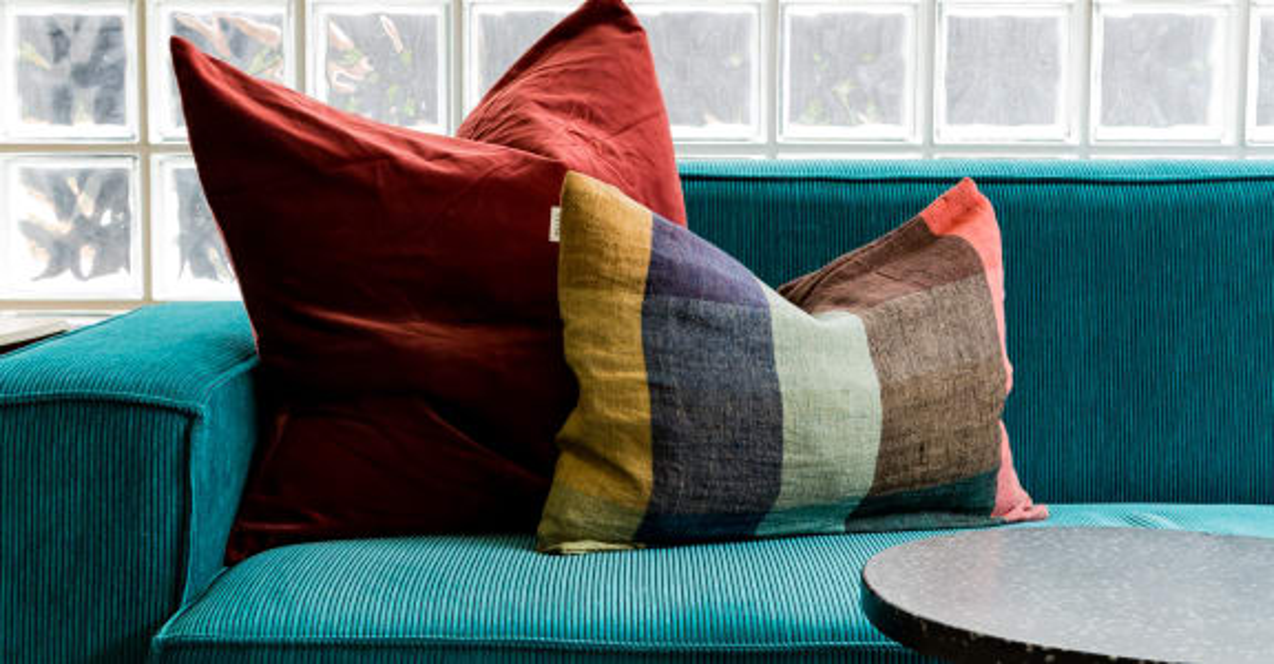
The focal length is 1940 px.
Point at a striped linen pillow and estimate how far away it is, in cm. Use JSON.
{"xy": [777, 381], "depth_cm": 235.9}
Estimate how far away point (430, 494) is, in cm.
240.7
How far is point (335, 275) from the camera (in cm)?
242.3
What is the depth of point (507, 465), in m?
2.430
